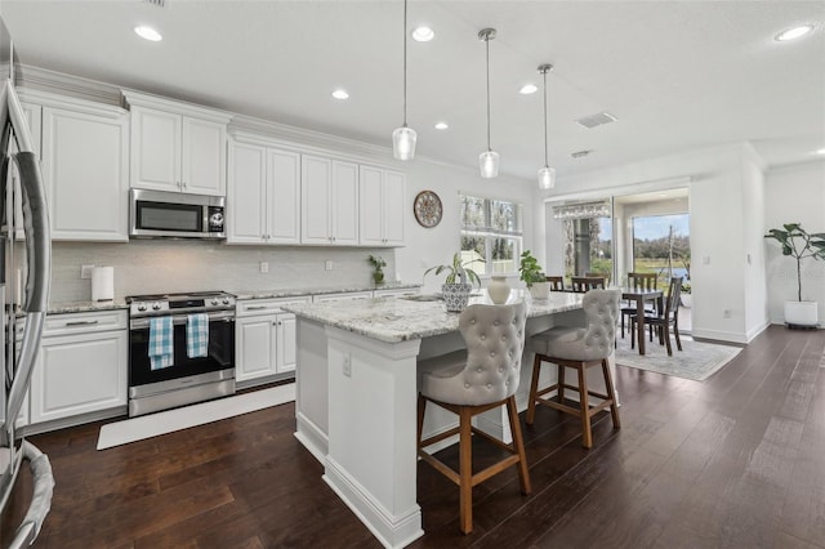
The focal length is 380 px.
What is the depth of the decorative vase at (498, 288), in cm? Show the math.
Opposite edges: (498, 275), (498, 304)
Real span: about 17.2 cm
Apparent span = 304 - 275 = 29 px
Depth = focal length * real span / apparent span = 380 * 17.2 / 29 = 225.4 cm
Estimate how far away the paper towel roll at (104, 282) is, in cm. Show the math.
Opposite edges: (102, 266), (102, 302)
Real span: about 29.5 cm
Apparent span = 302 - 266 = 36 px
Depth = focal length * real span / apparent span = 380 * 29.5 / 36 = 311.4 cm
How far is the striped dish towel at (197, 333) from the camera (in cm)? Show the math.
Opposite edges: (197, 313), (197, 357)
Real span: about 36.6 cm
Apparent span = 357 - 313 = 44 px
Depth = focal length * real span / apparent span = 380 * 36.6 / 44 = 316.1 cm
